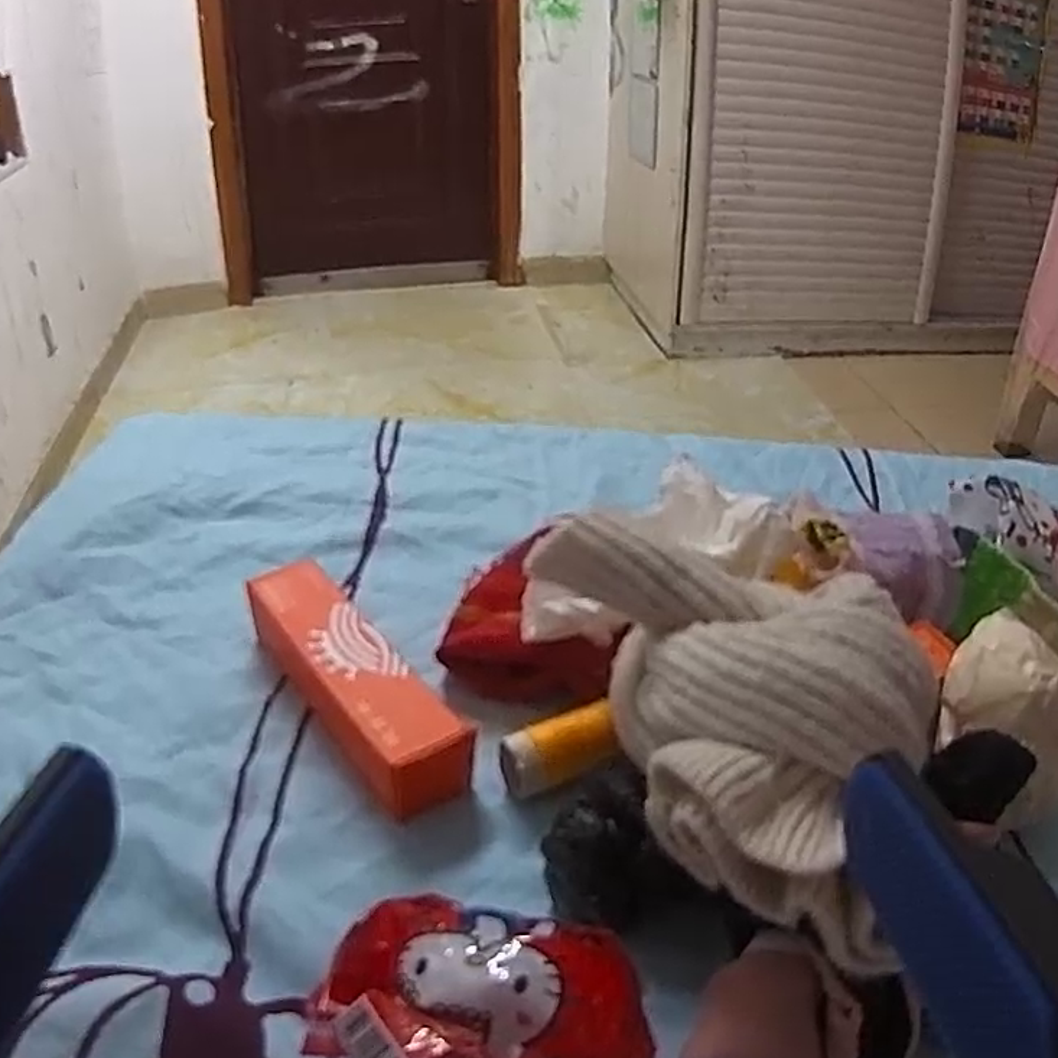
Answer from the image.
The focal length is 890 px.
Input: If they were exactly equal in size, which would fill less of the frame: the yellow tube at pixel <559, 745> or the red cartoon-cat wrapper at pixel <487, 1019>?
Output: The yellow tube
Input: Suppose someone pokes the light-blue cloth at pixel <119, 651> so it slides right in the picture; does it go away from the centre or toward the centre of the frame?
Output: Toward the centre
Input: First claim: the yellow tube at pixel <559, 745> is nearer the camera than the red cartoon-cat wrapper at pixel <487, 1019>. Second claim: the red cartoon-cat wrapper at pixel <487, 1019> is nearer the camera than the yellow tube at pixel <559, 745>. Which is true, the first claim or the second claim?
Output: The second claim
